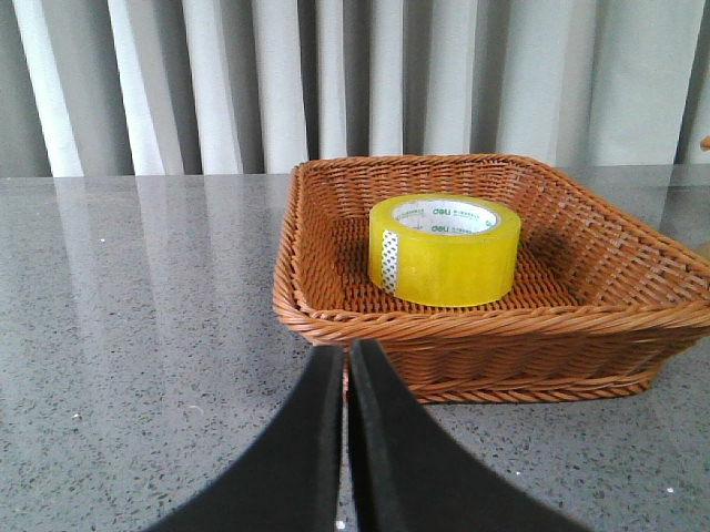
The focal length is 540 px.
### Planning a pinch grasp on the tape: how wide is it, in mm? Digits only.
105

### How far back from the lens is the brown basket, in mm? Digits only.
268

